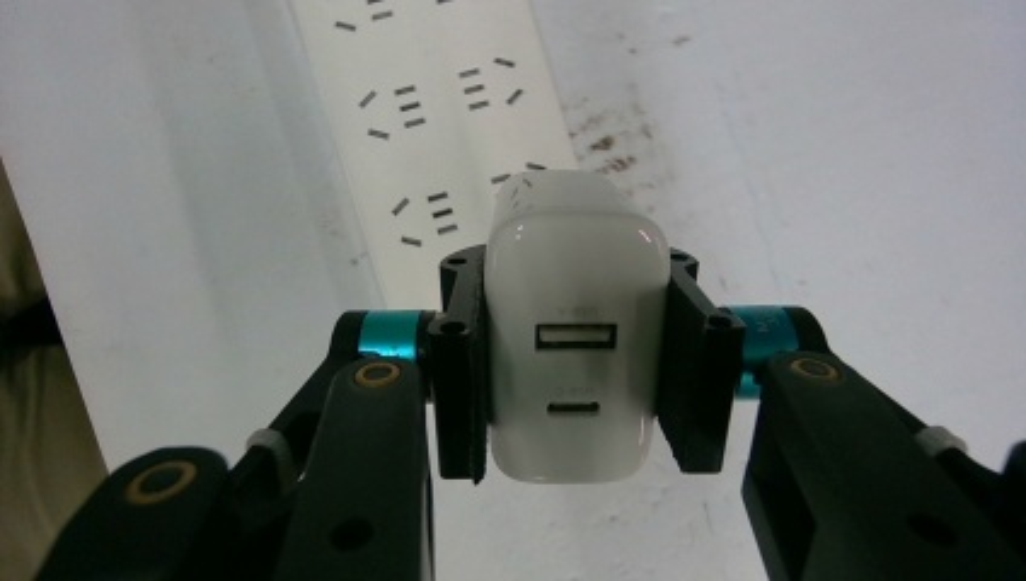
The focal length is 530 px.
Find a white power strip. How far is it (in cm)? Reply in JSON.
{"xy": [431, 78], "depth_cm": 19.8}
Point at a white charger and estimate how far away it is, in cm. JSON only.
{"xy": [579, 252], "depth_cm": 9.0}
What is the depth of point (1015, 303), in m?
0.25
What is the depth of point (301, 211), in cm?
22.1
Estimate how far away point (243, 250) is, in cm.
21.8
